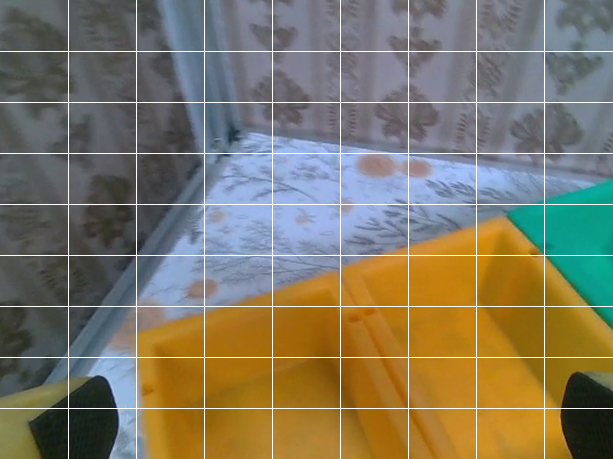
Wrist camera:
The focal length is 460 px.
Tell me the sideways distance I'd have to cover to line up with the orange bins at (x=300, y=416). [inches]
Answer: The side-to-side move that centers the gripper on the orange bins at (x=300, y=416) is 0.8 in left.
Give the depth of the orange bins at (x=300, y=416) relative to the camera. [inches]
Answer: The orange bins at (x=300, y=416) appears at a camera distance of 11.5 in.
